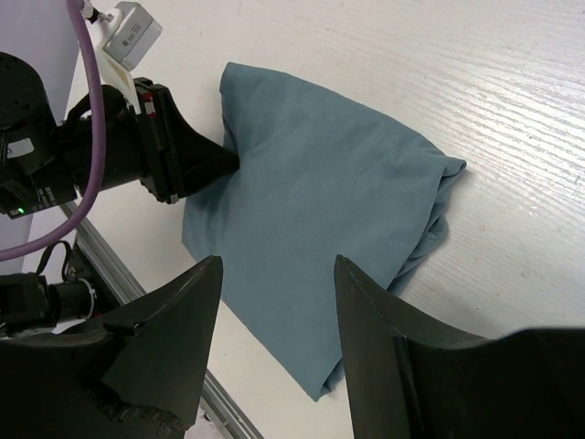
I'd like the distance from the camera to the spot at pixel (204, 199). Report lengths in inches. Its depth is about 15.5 inches.
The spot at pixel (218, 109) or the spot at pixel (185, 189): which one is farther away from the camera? My answer is the spot at pixel (218, 109).
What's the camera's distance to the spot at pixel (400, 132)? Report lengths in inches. Its depth is about 10.6 inches.
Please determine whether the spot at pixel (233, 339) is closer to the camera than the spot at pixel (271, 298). No
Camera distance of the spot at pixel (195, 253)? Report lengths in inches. The spot at pixel (195, 253) sits about 16.5 inches away.
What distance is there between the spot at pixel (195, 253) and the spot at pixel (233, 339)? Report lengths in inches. Approximately 4.2 inches.
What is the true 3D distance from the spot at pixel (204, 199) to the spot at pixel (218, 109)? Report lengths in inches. Somewhere around 4.3 inches.
